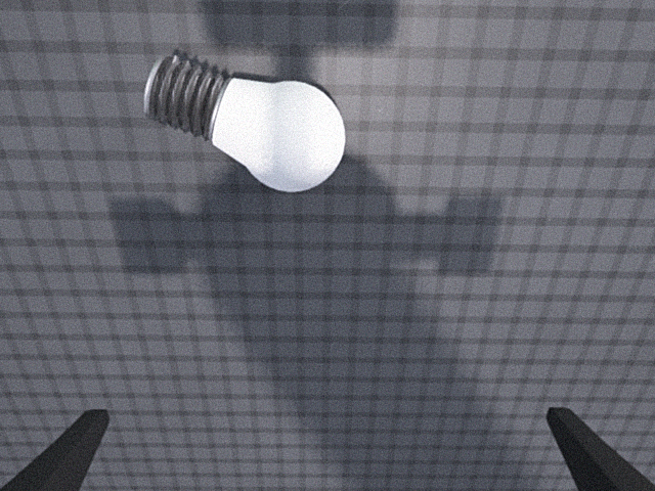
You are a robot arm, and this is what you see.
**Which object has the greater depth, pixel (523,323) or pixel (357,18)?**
pixel (523,323)

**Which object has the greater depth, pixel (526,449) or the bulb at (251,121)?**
pixel (526,449)

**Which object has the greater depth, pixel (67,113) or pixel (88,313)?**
pixel (88,313)

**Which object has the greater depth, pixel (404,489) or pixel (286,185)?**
pixel (404,489)

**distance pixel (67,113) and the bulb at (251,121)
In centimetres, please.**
about 9.3 cm

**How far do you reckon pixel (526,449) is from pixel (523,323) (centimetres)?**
about 10.6 cm

